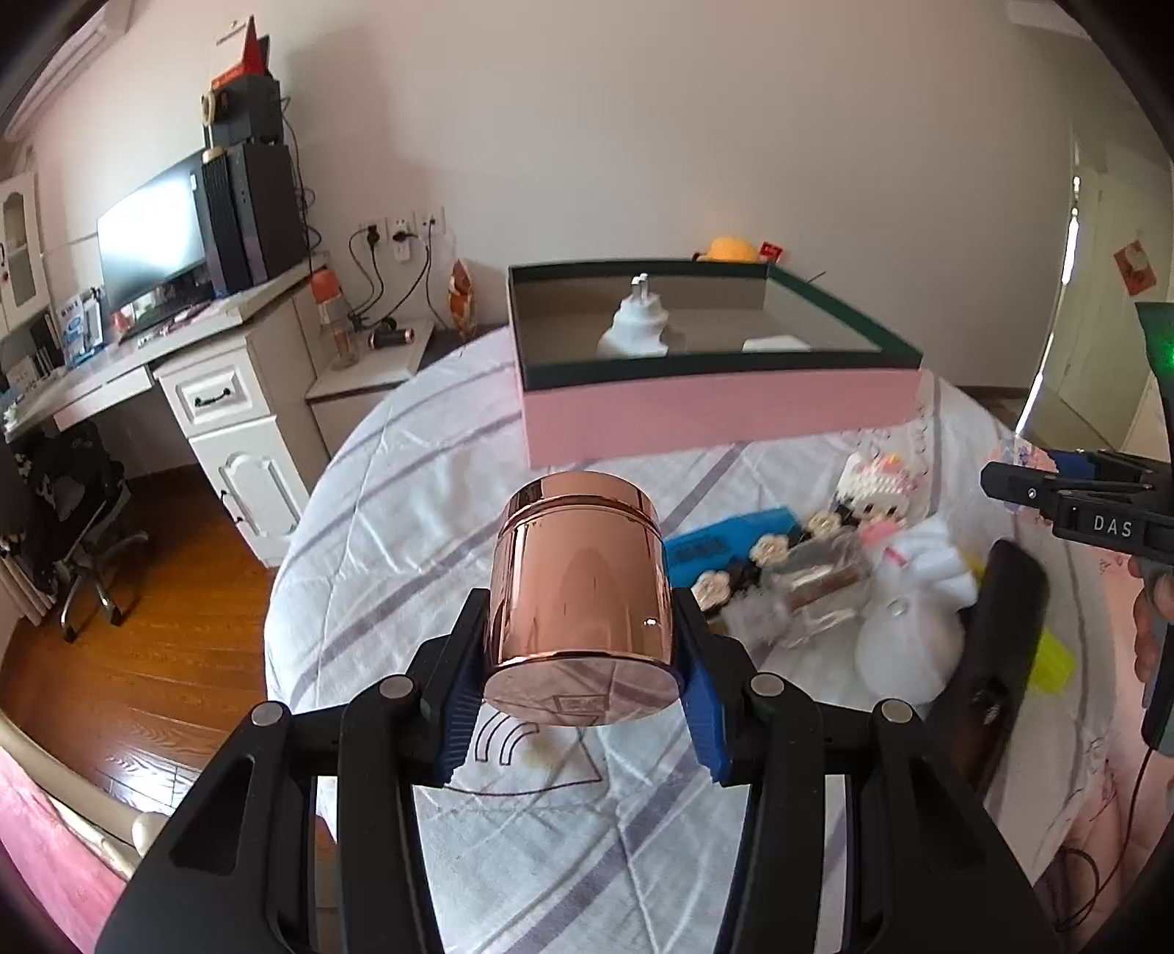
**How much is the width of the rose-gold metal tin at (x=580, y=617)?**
3.9 centimeters

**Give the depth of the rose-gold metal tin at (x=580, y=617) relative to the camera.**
8.5 centimeters

